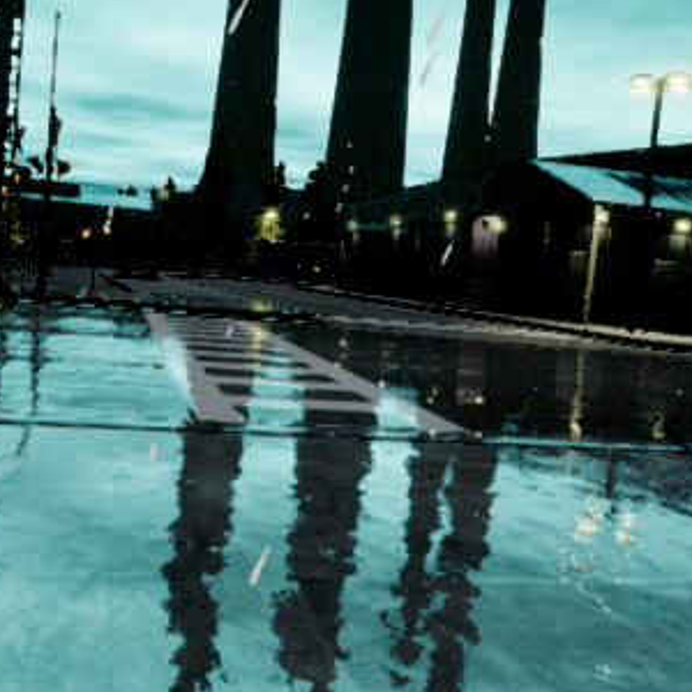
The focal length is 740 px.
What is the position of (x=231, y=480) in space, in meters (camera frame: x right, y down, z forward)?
(-0.69, 0.78, 4.26)

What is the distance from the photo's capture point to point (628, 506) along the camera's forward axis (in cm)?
477

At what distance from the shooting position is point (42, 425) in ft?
16.4

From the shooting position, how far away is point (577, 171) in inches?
1501

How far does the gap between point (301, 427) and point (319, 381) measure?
4.60 m

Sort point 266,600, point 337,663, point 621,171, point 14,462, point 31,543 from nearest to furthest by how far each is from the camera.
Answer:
point 337,663 → point 266,600 → point 31,543 → point 14,462 → point 621,171

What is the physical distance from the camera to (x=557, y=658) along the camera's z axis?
8.81 feet

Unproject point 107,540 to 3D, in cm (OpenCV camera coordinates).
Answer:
(-105, 85, 315)

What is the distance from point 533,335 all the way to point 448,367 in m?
14.2

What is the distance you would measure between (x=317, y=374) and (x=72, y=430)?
20.6 ft

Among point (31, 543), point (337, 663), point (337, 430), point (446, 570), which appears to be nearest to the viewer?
point (337, 663)

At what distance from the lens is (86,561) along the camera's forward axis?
2.91 meters

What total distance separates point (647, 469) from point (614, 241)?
3739cm

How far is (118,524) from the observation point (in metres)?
3.36

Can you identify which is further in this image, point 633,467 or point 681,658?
point 633,467

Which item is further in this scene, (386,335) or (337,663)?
(386,335)

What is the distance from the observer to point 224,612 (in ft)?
8.72

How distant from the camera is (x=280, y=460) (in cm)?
486

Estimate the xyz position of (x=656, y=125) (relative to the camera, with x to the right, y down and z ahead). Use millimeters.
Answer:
(11755, -8587, 29832)

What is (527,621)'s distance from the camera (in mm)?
2944

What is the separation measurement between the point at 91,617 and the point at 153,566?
0.49 m

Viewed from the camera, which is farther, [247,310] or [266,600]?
[247,310]

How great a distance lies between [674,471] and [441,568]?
3257 millimetres
